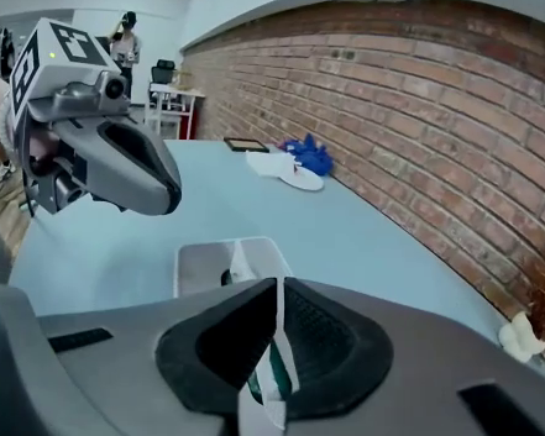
Query: Can you tell how far the surface at (412, 130) is from the camera? Reply in plain English.
Result: The range from the camera to the surface at (412, 130) is 407 mm.
Query: Tell me the distance between the camera and the surface at (182, 121). Reply in plain English.
Result: The range from the camera to the surface at (182, 121) is 1927 mm.
Query: In the actual world, the surface at (184, 54) is how far from the surface at (182, 121)? Reply in plain English.
Result: In the real scene, the surface at (184, 54) and the surface at (182, 121) are separated by 2213 mm, point to point.
Query: Identify whichever of the surface at (174, 38) and the surface at (284, 73) lies farther from the camera. Reply in plain English.
Result: Of the surface at (174, 38) and the surface at (284, 73), the one sitting further away is the surface at (174, 38).
